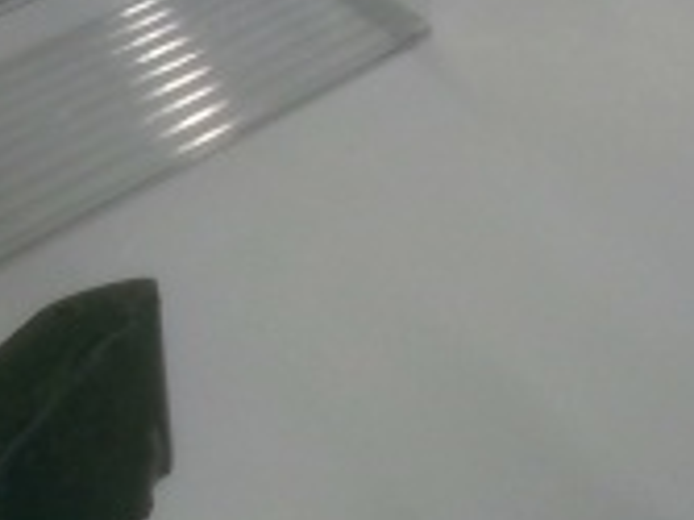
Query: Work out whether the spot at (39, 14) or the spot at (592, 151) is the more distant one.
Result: The spot at (592, 151)
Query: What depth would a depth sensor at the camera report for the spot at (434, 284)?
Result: 24.6 cm
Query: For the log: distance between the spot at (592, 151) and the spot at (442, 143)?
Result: 4.6 cm
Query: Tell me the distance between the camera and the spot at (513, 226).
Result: 25.6 cm
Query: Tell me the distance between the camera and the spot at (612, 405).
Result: 21.5 cm
